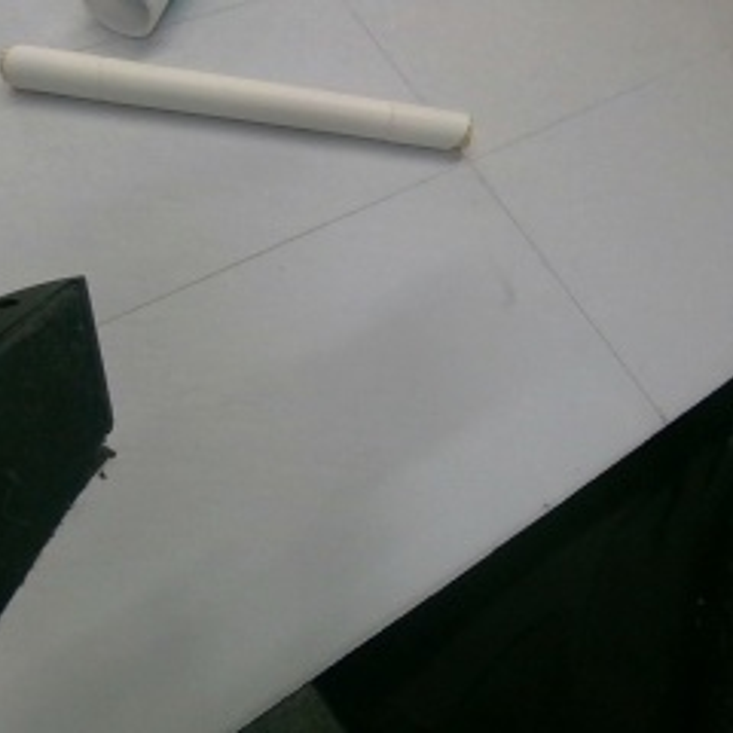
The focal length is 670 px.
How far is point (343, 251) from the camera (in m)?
0.20
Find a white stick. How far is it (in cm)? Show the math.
Location: (38, 68)
Endpoints: (0, 64), (469, 131)
Size in the image = sqrt((469 - 0)**2 + (131 - 64)**2) = 474 px
True size ~ 14.5 cm
Distance = focal length * true size / size in the image = 670 * 14.5 / 474 = 20.5 cm
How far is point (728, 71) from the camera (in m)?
0.27
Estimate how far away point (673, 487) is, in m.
0.24
